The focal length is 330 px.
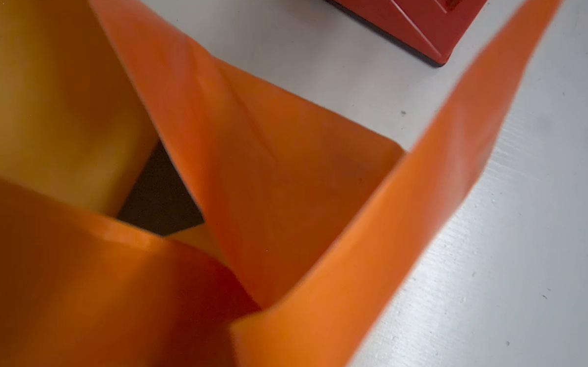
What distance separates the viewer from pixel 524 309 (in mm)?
251

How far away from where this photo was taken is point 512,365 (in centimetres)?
23.9

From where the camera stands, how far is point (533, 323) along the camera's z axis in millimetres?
249

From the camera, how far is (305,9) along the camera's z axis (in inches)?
11.63

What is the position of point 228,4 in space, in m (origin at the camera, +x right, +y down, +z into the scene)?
(-0.057, -0.144, 0.287)

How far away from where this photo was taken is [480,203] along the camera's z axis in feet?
0.881

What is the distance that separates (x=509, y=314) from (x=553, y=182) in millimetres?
111

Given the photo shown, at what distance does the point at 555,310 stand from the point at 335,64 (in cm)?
24.6

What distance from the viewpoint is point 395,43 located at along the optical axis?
297 millimetres

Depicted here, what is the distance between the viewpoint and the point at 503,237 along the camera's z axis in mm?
264

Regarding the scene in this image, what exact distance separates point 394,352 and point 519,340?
9.6 centimetres

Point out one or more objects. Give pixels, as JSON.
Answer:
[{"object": "gift box", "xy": [159, 194]}]

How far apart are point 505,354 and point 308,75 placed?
246 mm

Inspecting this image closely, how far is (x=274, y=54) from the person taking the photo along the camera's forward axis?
280mm

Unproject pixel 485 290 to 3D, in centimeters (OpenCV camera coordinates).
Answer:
(14.2, 7.5, 25.1)
